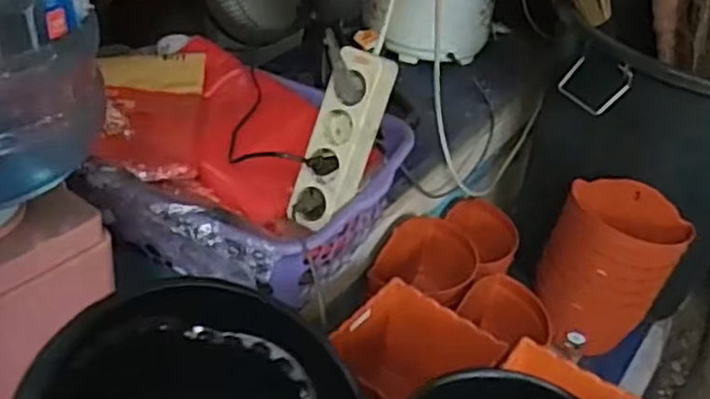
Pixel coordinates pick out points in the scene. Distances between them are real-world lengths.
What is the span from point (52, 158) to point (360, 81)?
310 millimetres

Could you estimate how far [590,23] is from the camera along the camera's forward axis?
1.15m

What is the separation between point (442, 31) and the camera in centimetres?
136.9

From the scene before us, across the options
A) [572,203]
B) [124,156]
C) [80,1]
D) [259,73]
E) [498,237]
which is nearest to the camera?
[80,1]

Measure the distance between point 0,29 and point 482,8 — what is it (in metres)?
1.02

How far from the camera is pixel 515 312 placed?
3.635 feet

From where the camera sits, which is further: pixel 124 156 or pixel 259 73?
pixel 259 73

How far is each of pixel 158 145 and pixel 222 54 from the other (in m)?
0.21

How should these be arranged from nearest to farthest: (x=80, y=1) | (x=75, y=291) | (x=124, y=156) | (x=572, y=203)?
(x=80, y=1), (x=75, y=291), (x=124, y=156), (x=572, y=203)

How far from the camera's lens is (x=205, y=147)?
84.2 cm

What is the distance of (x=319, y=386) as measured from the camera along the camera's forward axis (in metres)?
0.53

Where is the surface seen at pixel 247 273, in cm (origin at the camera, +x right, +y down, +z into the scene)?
(-10.9, 7.4, 73.2)

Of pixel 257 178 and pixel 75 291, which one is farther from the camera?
pixel 257 178

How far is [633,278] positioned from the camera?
3.923 ft

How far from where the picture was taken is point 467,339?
93.1cm

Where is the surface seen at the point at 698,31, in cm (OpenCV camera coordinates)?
(59.4, -29.1, 123.5)

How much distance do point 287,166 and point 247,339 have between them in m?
0.32

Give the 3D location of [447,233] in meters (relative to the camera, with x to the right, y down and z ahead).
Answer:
(0.151, 0.055, 1.180)

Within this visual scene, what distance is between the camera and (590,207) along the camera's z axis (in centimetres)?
117.4

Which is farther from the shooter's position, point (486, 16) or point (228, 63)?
point (486, 16)

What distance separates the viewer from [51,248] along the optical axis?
64.0cm

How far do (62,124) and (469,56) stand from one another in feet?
3.25

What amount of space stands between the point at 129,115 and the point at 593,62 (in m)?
0.70
